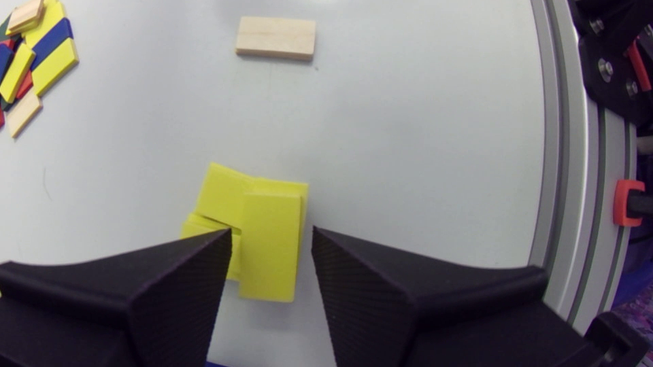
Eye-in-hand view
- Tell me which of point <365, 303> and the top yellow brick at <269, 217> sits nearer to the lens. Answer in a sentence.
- Point <365, 303> is closest.
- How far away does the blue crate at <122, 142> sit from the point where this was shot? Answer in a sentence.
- No blue crate in view, so I can't say.
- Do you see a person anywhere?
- no
